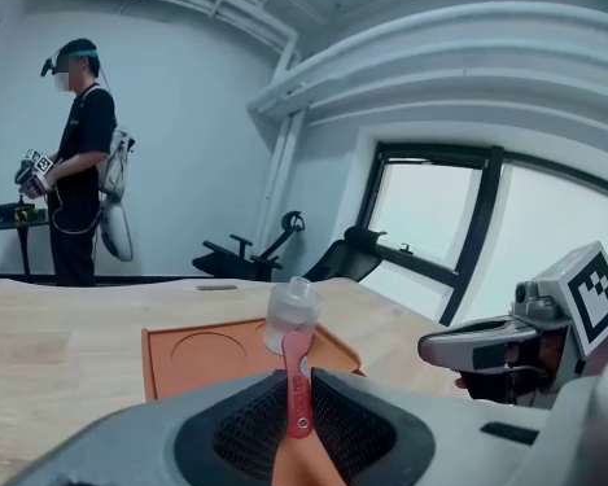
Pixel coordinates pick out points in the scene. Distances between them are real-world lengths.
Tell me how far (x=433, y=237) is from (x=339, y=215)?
2.290 feet

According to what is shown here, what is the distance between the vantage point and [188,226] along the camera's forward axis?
173.3 cm

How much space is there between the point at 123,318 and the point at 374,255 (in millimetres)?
1142

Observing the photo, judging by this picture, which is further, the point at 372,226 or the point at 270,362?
the point at 372,226

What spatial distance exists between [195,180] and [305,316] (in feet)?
6.303

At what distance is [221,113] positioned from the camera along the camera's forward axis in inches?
65.88

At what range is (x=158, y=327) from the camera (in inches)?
10.60

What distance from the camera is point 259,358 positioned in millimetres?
193

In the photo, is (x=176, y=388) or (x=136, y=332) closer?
(x=176, y=388)

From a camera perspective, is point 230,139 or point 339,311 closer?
point 339,311

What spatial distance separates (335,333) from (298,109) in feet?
6.257

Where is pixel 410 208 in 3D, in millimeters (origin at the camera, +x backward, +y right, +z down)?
(-1408, 798, -279)

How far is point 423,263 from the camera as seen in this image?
124.6 cm

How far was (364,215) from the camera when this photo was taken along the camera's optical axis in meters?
1.618

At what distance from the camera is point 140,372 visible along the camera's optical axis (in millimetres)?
172

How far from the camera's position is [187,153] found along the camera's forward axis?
5.187 ft

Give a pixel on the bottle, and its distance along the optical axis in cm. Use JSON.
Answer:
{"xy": [292, 315], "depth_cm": 20.2}

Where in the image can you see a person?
(79, 161)

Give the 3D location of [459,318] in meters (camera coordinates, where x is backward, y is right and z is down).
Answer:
(-1.018, 1.002, 0.440)
